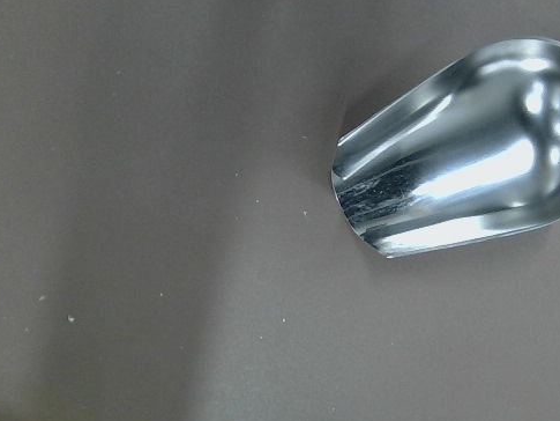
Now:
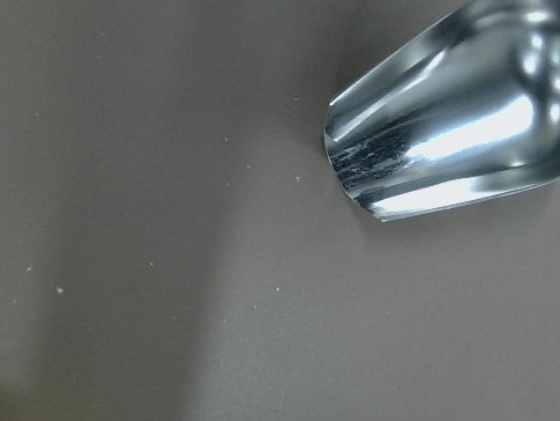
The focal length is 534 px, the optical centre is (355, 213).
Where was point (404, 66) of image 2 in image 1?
[412, 108]
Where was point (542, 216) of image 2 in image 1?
[541, 253]
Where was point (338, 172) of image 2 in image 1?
[345, 209]
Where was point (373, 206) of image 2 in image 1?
[378, 242]
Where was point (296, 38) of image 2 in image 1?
[306, 78]
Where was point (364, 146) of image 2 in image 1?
[371, 183]
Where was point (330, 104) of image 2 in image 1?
[339, 144]
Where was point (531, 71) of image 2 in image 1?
[533, 115]
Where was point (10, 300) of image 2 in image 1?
[22, 327]
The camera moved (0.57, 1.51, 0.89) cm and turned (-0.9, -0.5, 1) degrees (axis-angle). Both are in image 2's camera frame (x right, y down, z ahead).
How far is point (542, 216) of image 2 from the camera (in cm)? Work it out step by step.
Same point in image 1: (541, 253)
Lens distortion: small
Corrected for the turn = (541, 253) rotated by (0.9, 0.5, -1) degrees = (547, 241)
Shift in y = 241 − 216 = 25 px
Pixels from centre = 241 − 213 = 28 px
Depth = (focal length × move down − pixels from centre × move ahead) ÷ shift = (534 × 1.51 − 28 × 0.89) ÷ 25 = (806.34 − 24.92) ÷ 25 = 781.42 ÷ 25 = 31.3 cm
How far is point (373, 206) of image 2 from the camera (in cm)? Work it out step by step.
Same point in image 1: (378, 242)
Lens distortion: small
Corrected for the turn = (378, 242) rotated by (0.9, 0.5, -1) degrees = (383, 233)
Shift in y = 233 − 206 = 27 px
Pixels from centre = 233 − 213 = 20 px
Depth = (focal length × move down − pixels from centre × move ahead) ÷ shift = (534 × 1.51 − 20 × 0.89) ÷ 27 = (806.34 − 17.8) ÷ 27 = 788.54 ÷ 27 = 29.2 cm
